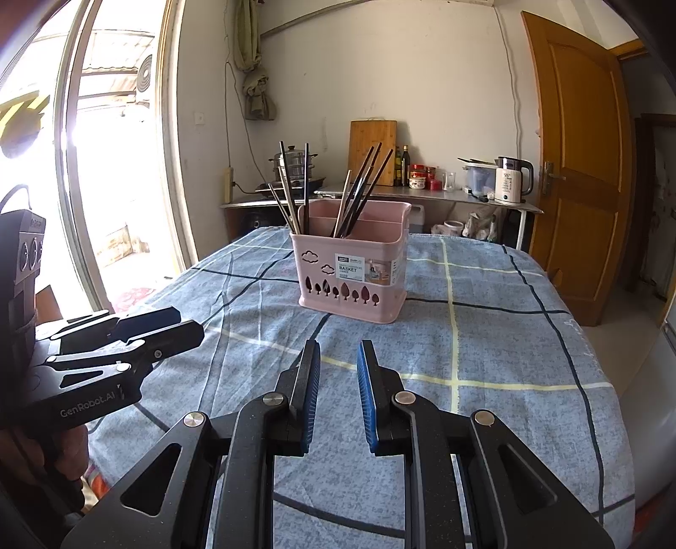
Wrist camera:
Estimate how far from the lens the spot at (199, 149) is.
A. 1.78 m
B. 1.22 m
B. 1.22 m

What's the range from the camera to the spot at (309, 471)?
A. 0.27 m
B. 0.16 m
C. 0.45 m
B. 0.16 m

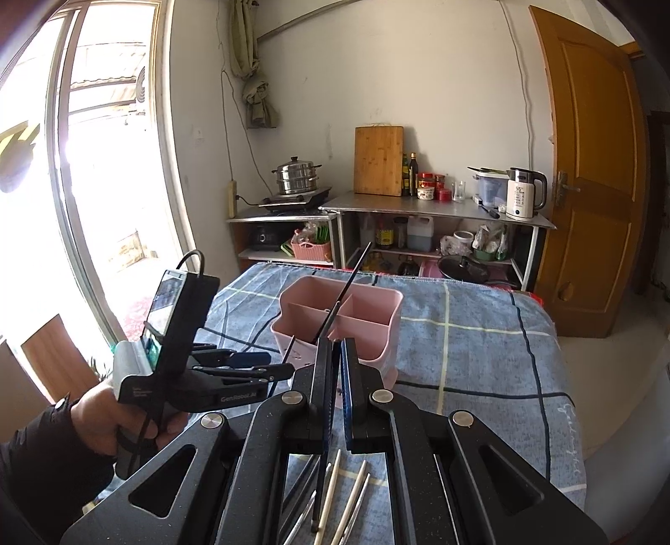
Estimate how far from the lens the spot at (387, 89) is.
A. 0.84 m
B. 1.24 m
B. 1.24 m

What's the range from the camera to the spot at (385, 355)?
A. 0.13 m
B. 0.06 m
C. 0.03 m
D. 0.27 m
D. 0.27 m

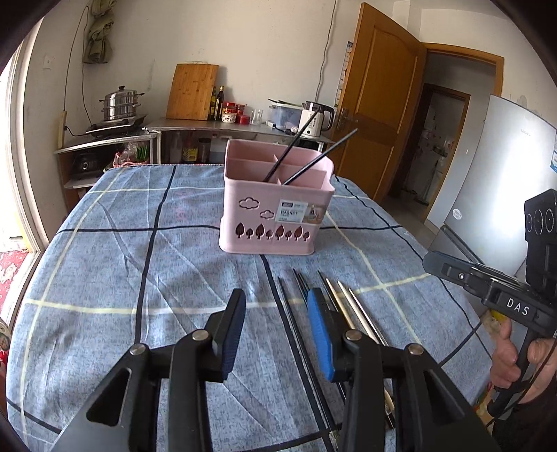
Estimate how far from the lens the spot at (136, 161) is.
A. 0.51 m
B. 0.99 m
B. 0.99 m

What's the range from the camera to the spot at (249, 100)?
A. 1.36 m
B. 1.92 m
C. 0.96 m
A. 1.36 m

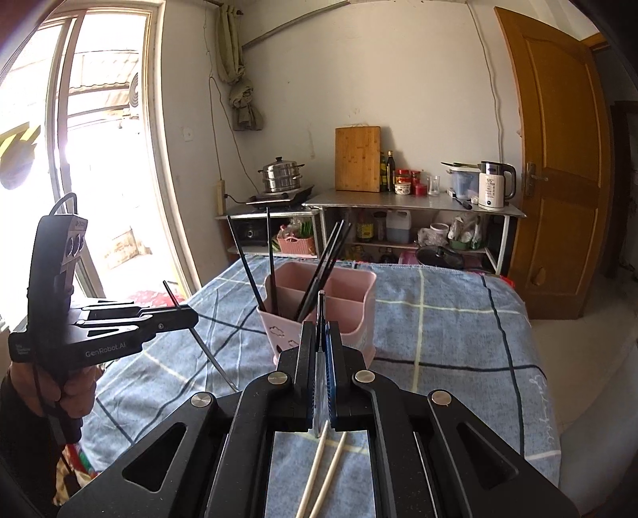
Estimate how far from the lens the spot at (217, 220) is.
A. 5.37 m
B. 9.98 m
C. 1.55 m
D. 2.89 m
C. 1.55 m

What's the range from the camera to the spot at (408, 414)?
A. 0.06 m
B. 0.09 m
A. 0.06 m

